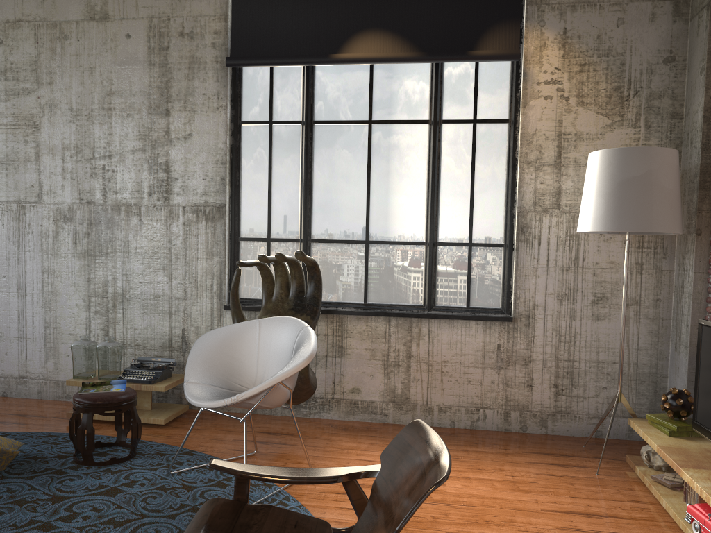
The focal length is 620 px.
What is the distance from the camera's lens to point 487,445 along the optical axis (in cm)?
483

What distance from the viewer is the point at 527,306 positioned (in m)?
5.11

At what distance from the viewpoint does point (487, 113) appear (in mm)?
5167

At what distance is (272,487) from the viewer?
3.87m

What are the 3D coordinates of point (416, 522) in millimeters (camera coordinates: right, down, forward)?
(340, 1321, 3445)

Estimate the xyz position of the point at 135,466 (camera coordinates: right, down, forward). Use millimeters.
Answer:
(-1499, 1222, 4184)

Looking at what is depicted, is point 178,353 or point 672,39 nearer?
point 672,39

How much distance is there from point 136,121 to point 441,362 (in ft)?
11.4

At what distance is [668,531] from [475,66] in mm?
3714

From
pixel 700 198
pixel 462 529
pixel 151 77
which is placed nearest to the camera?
pixel 462 529

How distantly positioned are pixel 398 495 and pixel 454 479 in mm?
1875

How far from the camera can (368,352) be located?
210 inches

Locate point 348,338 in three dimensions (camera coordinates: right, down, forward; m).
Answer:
(-0.06, 0.45, 5.36)

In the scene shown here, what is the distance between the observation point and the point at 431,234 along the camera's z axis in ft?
17.3

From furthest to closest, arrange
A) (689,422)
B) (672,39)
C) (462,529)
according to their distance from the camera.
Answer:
1. (672,39)
2. (689,422)
3. (462,529)

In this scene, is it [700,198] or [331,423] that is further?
[331,423]

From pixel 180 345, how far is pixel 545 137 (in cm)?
365

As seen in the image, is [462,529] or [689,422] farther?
[689,422]

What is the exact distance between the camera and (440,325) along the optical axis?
206 inches

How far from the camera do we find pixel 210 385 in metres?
4.02

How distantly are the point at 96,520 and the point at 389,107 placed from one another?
382 centimetres

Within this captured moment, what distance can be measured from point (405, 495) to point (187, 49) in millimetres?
4567

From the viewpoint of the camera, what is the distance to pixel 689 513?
326 cm
